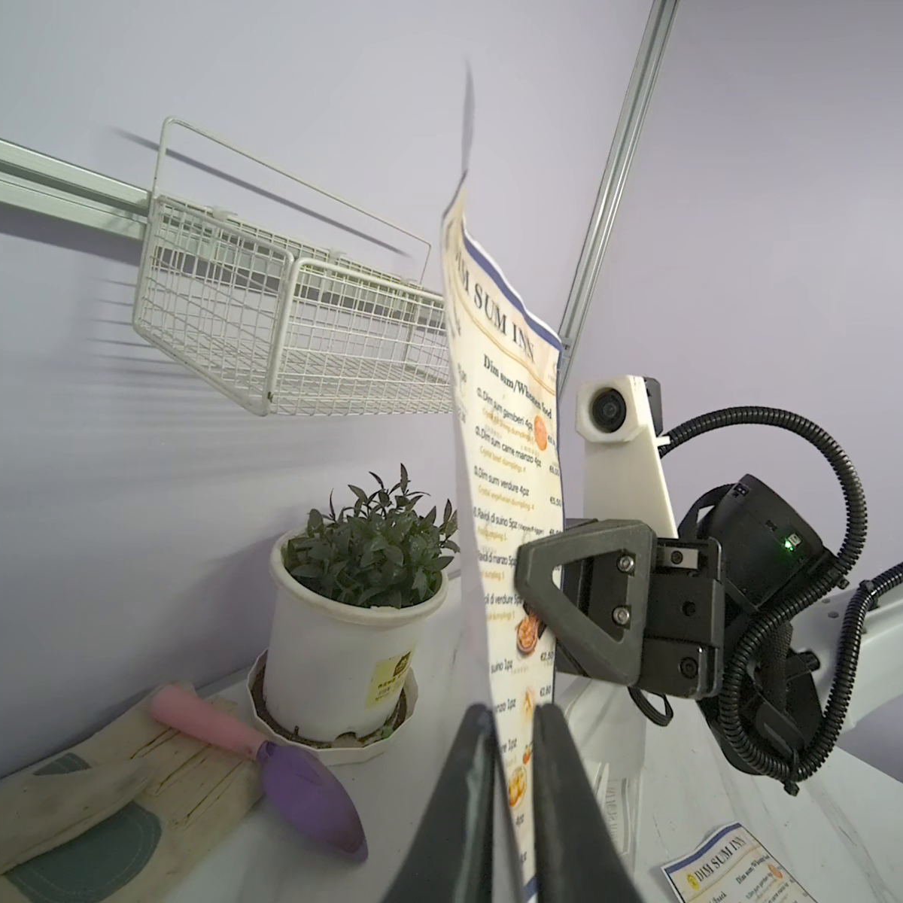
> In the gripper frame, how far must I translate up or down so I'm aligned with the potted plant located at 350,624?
Down: 0.228 m.
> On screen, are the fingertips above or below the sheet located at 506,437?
Below.
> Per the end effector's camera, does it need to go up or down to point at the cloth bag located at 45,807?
Down.
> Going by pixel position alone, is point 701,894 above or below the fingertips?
Below.
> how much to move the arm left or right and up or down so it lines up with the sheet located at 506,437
Left: 0.005 m / up: 0.008 m.
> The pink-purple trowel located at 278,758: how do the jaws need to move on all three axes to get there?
Left: 0.190 m / down: 0.297 m / forward: 0.189 m.
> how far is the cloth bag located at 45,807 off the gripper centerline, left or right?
Left: 0.312 m.
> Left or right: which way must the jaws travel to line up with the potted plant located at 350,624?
Left.
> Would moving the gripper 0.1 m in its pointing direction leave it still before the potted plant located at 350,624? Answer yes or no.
Yes.
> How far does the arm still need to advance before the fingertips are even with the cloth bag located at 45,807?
0.133 m.
